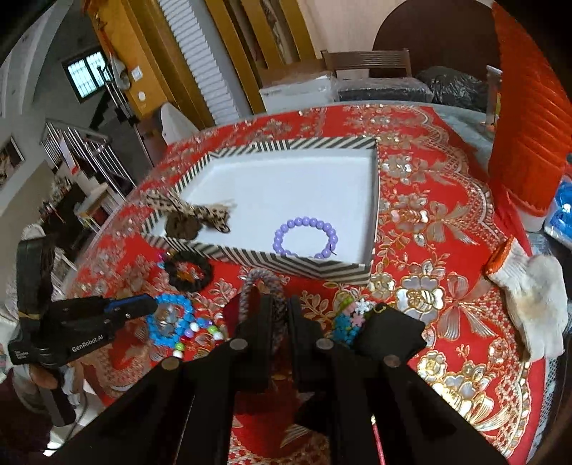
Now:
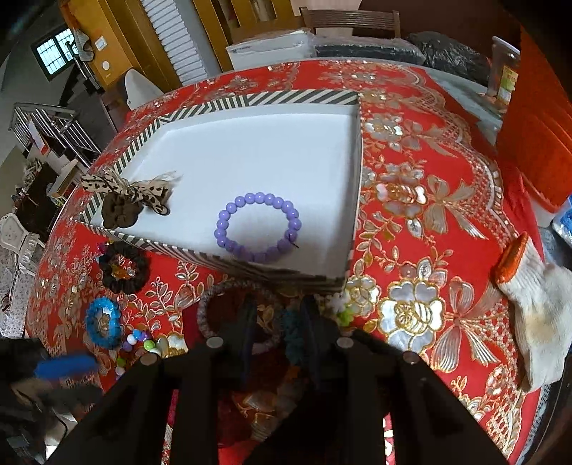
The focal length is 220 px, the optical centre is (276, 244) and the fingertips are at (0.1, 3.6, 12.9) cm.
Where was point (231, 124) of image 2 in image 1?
[274, 164]
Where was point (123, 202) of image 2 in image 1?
[186, 220]
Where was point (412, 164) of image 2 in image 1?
[418, 194]
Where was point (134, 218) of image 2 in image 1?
[194, 235]
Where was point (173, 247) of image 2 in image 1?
[246, 251]
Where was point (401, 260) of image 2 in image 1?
[410, 262]
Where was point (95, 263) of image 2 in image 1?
[157, 268]
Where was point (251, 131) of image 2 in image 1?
[292, 170]
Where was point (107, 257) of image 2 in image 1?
[170, 263]
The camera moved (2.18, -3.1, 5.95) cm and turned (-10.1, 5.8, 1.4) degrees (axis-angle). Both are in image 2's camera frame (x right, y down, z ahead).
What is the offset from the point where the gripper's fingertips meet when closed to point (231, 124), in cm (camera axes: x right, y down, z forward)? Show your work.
Same point in image 1: (274, 164)
Lens distortion: too large to triangulate
Depth by eye ≈ 27.1 cm
Right of the camera ≈ -6.3 cm
Down from the camera ≈ -16.9 cm
Offset = (right, down, depth) - fingertips = (-6.3, -16.9, 27.1) - (0.1, 3.6, 12.9) = (-6.4, -20.5, 14.2) cm
If I closed now, would that point be between the fingertips? no
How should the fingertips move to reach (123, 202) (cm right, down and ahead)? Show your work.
Same point in image 1: (186, 220)
Lens distortion: too large to triangulate
Depth by eye ≈ 20.7 cm
Right of the camera ≈ -17.8 cm
Down from the camera ≈ -5.0 cm
Offset = (right, down, depth) - fingertips = (-17.8, -5.0, 20.7) - (0.1, 3.6, 12.9) = (-17.9, -8.6, 7.8) cm
If I closed now, would that point be between the fingertips? no
